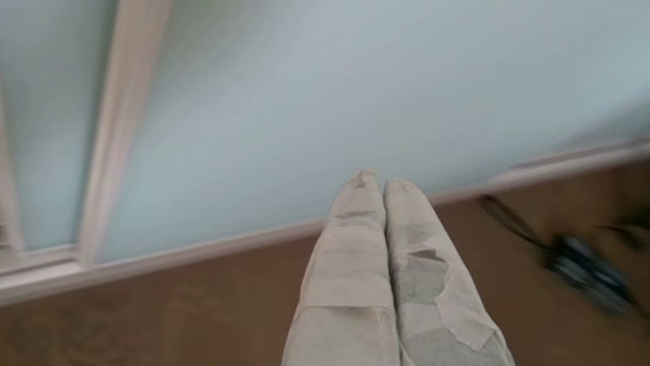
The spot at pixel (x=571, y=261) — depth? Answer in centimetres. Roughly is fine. 135
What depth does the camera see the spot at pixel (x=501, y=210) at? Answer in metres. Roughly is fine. 1.39
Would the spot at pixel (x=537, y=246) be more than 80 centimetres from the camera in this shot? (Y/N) Y
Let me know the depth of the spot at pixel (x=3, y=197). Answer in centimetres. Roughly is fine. 66
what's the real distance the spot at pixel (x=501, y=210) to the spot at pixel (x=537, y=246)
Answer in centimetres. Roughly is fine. 13
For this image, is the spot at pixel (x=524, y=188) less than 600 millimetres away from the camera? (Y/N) N
